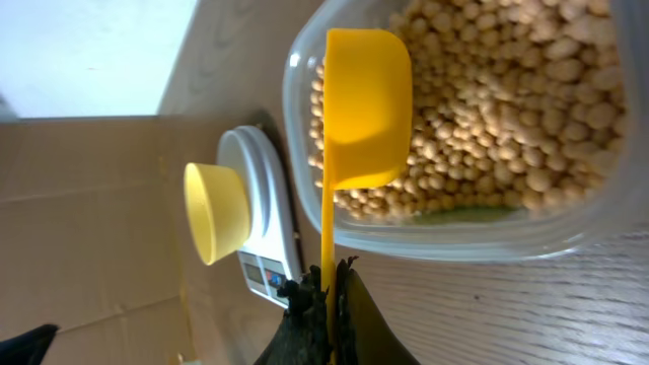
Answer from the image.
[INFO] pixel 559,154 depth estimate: 105 mm
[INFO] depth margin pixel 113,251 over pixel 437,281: 767 mm
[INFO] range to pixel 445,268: 206 mm
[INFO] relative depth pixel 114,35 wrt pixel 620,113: 524 mm
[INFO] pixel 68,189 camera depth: 940 mm
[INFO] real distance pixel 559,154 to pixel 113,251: 1143 mm
